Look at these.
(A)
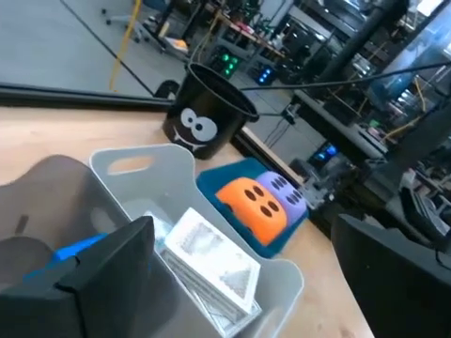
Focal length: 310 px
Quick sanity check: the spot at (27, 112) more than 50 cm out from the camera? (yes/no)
no
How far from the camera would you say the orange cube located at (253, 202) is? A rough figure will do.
34 cm
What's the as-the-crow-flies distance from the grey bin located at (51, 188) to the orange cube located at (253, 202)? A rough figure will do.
20 cm
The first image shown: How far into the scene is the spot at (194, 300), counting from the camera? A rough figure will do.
19 cm
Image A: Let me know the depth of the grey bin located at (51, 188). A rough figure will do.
22 cm
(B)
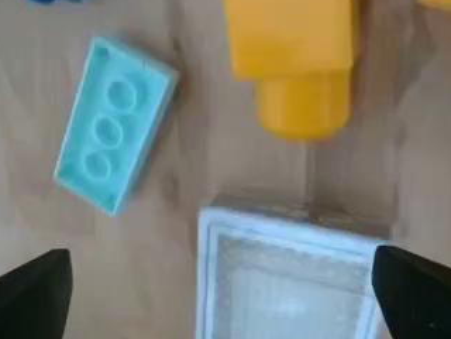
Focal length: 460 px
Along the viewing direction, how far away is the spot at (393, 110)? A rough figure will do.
16 cm
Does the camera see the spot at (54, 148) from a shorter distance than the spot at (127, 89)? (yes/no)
no
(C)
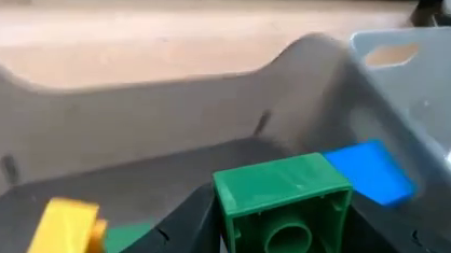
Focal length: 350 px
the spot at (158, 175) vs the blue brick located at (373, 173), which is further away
the spot at (158, 175)
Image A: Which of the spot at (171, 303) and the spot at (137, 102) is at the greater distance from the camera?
the spot at (137, 102)
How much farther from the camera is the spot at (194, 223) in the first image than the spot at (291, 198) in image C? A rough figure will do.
20 cm
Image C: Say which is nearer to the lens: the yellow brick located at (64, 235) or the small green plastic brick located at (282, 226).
the small green plastic brick
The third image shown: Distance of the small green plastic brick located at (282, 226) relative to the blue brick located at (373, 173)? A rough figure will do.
9 cm
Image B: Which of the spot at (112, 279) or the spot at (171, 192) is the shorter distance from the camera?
the spot at (171, 192)
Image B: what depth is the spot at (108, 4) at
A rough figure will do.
18 cm
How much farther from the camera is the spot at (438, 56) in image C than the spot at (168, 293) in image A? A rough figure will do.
7 cm
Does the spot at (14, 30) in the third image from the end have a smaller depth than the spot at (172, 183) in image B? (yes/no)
no
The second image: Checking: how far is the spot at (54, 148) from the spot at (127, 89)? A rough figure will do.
7 cm
